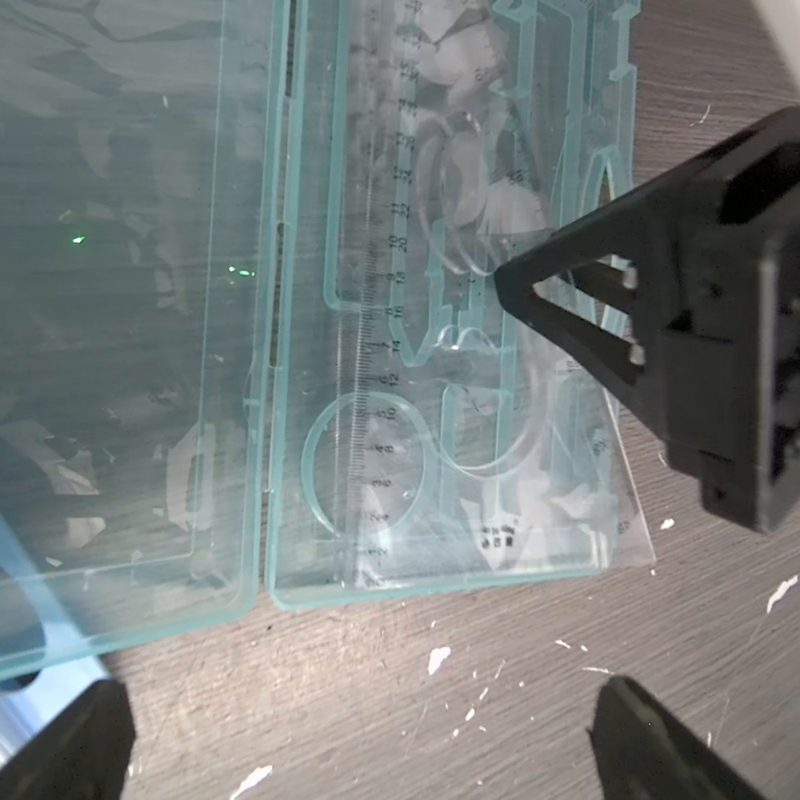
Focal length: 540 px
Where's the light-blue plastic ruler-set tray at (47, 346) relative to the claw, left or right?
left
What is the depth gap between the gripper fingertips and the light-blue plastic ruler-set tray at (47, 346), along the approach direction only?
around 75 mm
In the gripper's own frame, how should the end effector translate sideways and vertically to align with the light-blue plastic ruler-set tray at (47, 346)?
left by 81 mm and up by 37 mm
